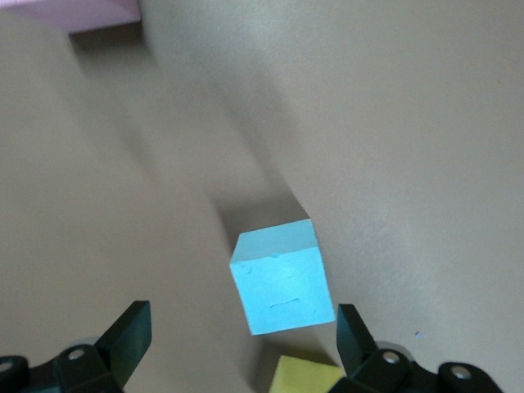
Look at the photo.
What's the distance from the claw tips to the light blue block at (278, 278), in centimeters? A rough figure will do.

Approximately 6cm.

